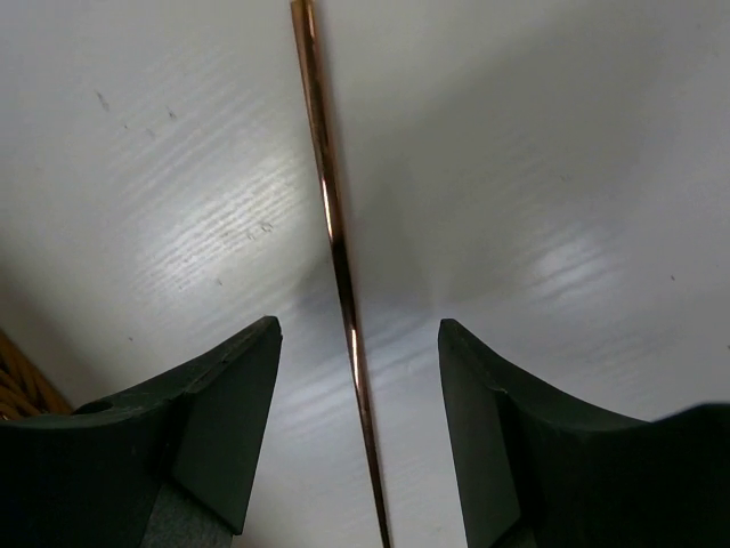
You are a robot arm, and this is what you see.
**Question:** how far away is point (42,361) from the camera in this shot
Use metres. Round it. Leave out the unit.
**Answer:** 0.18

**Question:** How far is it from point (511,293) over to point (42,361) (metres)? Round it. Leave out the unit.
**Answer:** 0.18

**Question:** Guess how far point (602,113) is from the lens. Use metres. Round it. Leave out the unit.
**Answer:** 0.14

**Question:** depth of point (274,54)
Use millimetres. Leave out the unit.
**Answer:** 136

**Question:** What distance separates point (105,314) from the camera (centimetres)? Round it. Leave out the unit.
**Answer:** 17

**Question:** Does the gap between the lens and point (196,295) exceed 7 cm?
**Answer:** yes

